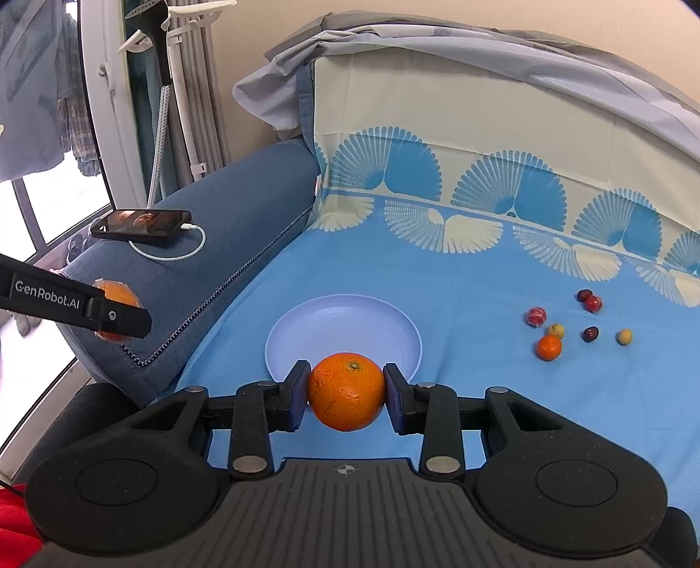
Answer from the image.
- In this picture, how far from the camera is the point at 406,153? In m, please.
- The depth is 0.693 metres.
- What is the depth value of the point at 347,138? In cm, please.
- Somewhere near 71.2 centimetres.
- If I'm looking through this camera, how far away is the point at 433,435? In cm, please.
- 6.8 centimetres from the camera.
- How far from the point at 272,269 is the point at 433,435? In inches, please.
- I get 21.2 inches.
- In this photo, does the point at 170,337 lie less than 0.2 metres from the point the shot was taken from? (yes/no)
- No.
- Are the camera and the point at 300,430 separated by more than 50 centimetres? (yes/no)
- No.
